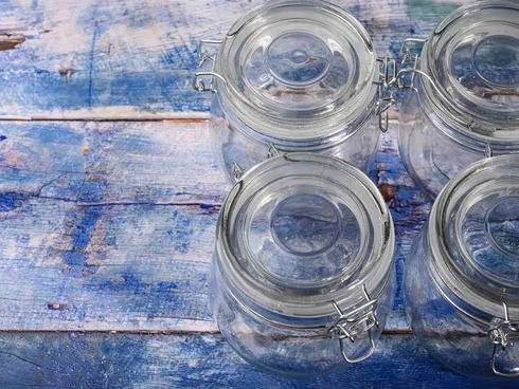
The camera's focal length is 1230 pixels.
how wide the glass lid @ [304, 236] is?
Best guess: 9.8 centimetres.
In the actual world, the wire bail latch @ [356, 326] is how far from the glass lid @ [304, 236]?
approx 5.8 centimetres
Find the depth of the wire bail latch @ [356, 326].
Looks like 67.6 centimetres.
